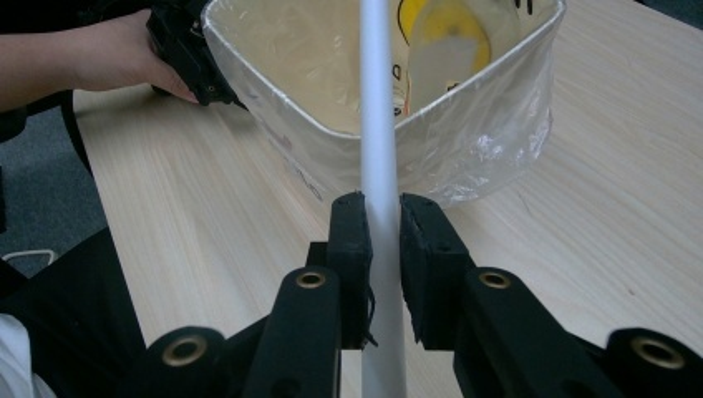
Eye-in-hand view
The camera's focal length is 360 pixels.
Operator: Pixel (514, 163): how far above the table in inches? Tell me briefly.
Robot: Pixel (514, 163) is 3.4 inches above the table.
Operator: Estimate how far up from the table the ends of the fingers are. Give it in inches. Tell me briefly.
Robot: The fingertips are 6.2 inches off the table.
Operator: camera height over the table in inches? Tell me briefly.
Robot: The lens's height over the table is 10.1 inches.
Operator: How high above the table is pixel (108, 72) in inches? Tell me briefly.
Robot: Pixel (108, 72) is 2.7 inches above the table.
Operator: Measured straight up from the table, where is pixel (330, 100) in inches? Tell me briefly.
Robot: Relative to the table, the height of pixel (330, 100) is 1.2 inches.
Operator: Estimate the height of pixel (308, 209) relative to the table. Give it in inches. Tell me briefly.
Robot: Measured up from the table, pixel (308, 209) is at 0.0 inches.
